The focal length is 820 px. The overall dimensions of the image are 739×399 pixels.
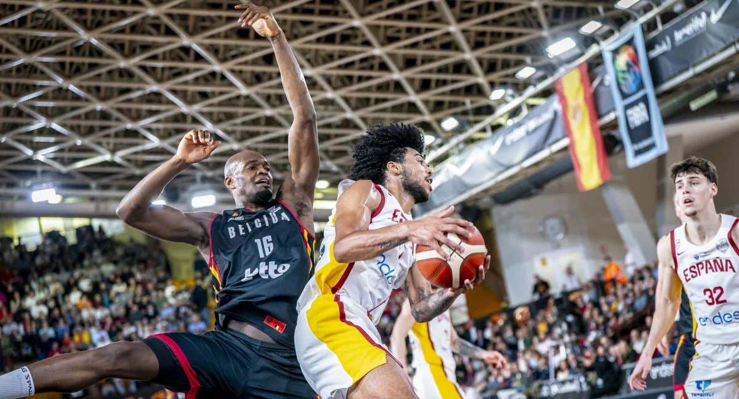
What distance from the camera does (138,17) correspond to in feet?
61.3

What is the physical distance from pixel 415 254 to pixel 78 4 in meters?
15.7

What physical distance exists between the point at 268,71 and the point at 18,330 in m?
9.70

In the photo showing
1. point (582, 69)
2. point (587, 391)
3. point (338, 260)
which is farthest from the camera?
point (582, 69)

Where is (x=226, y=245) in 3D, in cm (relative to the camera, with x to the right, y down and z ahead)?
(-81, 26, 466)

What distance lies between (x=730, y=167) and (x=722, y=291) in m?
15.7

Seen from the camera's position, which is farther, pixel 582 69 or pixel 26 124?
pixel 26 124

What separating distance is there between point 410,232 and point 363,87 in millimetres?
19531

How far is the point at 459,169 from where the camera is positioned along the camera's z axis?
20969mm

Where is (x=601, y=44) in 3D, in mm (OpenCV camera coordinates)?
(5097, -3396, 18047)

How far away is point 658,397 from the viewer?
11.1 metres

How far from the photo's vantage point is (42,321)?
23.1 m

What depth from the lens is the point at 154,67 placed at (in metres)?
22.8

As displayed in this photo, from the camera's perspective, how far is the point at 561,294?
19609mm

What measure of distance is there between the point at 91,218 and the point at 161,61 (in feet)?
40.2

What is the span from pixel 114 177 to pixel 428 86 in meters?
12.1

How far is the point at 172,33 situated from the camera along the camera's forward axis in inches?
848

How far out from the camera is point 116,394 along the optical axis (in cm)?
1850

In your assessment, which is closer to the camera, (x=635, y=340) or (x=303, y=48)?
(x=635, y=340)

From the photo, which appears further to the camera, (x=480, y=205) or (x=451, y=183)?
(x=480, y=205)

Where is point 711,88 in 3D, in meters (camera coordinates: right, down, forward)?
(6.75, -2.19, 16.23)

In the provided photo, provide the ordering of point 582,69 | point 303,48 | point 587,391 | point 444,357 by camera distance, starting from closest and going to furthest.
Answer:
point 444,357 < point 587,391 < point 582,69 < point 303,48

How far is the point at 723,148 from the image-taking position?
19906 mm
